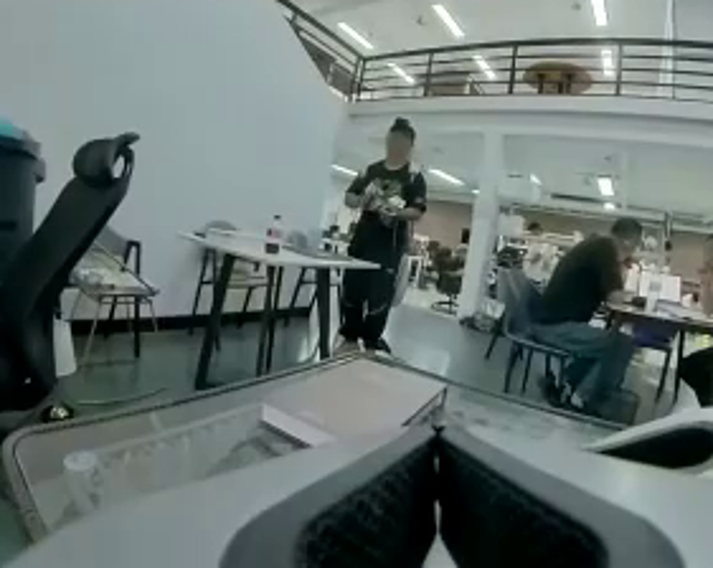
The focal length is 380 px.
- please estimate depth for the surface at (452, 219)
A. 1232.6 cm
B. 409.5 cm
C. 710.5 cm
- C
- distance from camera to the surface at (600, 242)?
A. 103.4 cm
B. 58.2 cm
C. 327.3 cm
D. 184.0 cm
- D
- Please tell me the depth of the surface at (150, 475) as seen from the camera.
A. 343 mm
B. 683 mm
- A
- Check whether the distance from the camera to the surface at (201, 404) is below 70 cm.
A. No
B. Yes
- B
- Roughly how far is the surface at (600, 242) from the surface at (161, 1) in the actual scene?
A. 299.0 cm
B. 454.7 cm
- A
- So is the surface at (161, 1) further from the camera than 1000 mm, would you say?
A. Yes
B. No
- A
